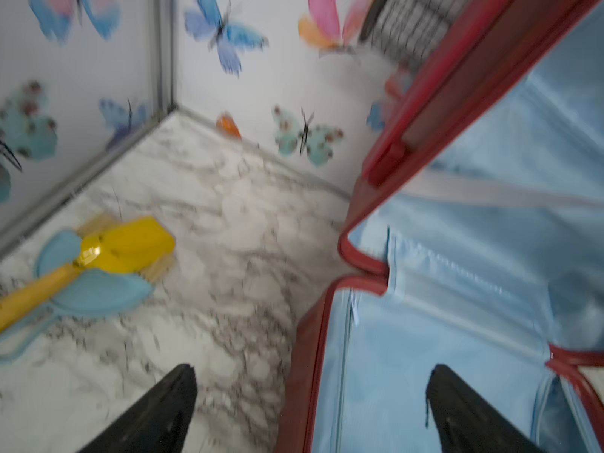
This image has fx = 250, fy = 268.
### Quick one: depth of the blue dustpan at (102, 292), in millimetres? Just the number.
282

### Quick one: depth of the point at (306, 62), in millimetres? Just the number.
428

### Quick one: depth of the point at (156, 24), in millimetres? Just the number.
421

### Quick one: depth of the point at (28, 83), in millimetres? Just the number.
302

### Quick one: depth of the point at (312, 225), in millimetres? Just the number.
470

